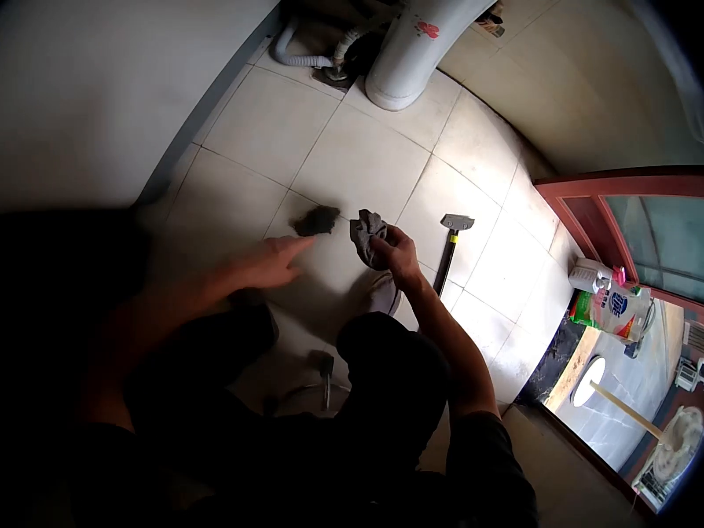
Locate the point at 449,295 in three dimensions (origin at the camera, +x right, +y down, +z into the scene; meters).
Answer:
(0.304, 0.096, 0.799)

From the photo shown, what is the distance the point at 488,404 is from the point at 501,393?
0.789 metres

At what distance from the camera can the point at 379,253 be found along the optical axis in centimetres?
53.3

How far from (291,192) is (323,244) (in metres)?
0.168

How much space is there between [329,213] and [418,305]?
0.351 metres

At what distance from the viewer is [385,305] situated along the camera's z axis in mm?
717

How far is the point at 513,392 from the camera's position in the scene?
3.040 ft

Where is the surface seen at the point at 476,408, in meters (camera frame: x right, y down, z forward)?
(0.189, 0.210, 0.328)

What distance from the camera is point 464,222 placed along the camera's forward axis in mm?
764

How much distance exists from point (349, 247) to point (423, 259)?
0.731 ft

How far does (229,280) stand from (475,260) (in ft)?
2.366

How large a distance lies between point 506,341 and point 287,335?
78.9 cm

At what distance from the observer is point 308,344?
78.5 centimetres

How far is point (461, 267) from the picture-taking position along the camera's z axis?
790 mm

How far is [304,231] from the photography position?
71.0cm

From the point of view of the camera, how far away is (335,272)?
75.0 cm

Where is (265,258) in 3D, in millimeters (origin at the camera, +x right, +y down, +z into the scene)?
(-119, -7, 361)

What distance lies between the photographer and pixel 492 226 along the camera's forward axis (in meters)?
0.786
